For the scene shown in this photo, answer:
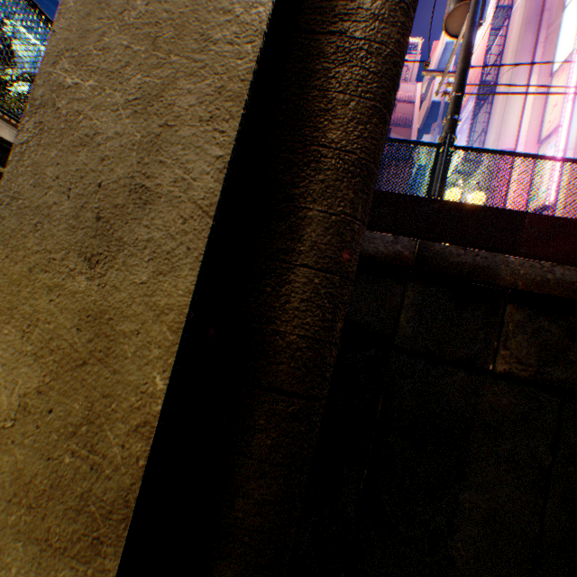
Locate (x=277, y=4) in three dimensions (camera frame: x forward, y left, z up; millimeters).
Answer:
(1698, 66, 1674)

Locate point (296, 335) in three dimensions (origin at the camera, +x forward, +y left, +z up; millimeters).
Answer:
(1795, -48, -294)

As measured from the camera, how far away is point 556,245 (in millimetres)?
3797

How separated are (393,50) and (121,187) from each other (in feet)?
6.59

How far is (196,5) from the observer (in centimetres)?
174

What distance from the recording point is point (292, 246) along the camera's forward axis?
6.07 ft

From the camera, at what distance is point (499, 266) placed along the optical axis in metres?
3.55

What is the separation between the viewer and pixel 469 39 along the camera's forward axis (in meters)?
4.94

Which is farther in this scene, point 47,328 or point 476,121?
point 476,121

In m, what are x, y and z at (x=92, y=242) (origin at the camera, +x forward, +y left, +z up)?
(1.67, 1.14, 0.26)

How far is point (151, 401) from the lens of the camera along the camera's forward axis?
1486mm

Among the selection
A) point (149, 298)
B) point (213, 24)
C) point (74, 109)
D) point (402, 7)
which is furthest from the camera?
point (402, 7)

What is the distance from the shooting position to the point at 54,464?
154 centimetres

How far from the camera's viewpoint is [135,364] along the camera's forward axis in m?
1.53

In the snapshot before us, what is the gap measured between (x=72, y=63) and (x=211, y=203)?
1.43 metres

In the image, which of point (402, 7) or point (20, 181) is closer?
point (20, 181)

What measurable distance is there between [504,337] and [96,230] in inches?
171

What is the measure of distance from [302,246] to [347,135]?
795 mm

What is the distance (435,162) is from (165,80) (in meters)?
4.57

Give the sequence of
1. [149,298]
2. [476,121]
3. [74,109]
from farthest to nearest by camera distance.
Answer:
[476,121]
[74,109]
[149,298]

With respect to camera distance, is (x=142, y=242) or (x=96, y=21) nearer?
(x=142, y=242)

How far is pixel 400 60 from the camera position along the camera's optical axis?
2.03 m

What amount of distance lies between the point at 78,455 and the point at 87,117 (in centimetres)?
197
